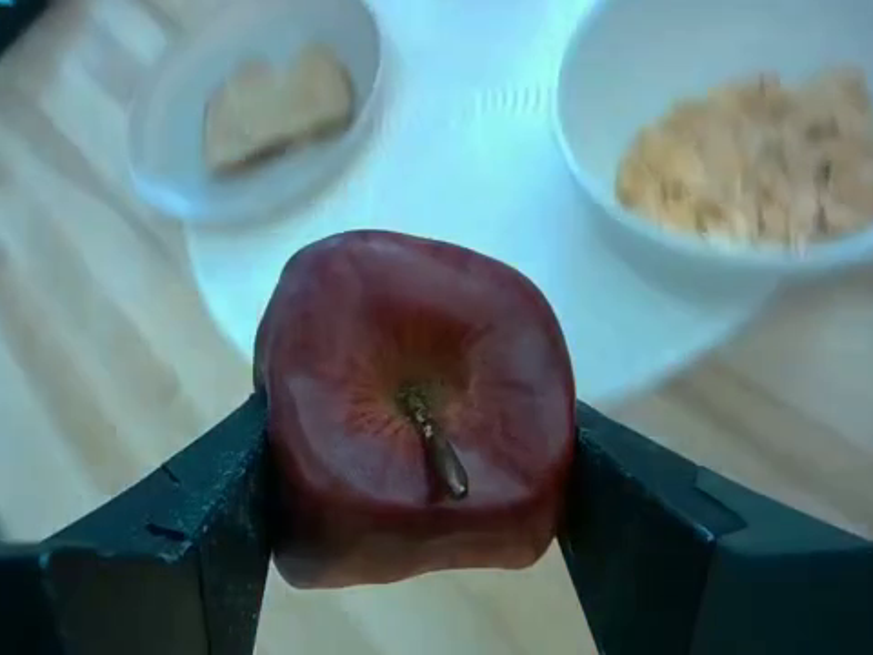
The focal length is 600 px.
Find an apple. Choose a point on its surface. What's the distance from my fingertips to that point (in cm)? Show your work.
Where the fingertips would meet: at (428, 431), depth ≈ 10.9 cm
Apple: at (415, 379), depth ≈ 9.3 cm
Ahead = object depth - fingertip depth = 9.3 - 10.9 = -1.6 cm
Right of the fingertips ≈ -0.4 cm
Down from the fingertips ≈ -1.1 cm
Straight-line distance = √(ahead² + right² + down²) = √((-1.6)² + (-0.4)² + (-1.1)²) = 2.0 cm
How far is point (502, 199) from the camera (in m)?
0.312
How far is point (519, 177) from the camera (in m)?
0.313
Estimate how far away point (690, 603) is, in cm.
6.5
